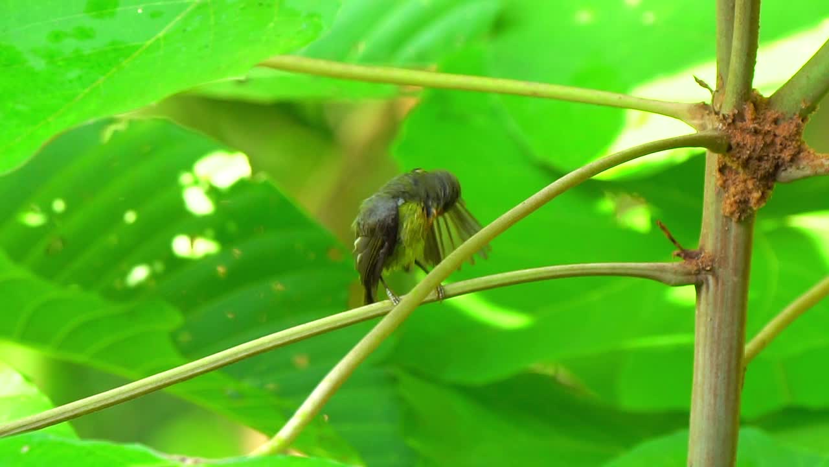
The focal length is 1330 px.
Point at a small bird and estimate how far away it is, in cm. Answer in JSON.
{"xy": [410, 227], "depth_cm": 75.4}
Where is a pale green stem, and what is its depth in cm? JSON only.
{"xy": [452, 265], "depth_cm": 59.4}
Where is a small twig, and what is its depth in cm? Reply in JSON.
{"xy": [477, 85], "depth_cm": 67.2}
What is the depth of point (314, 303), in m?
0.940
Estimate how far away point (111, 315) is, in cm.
90.3
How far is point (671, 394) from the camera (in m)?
0.918
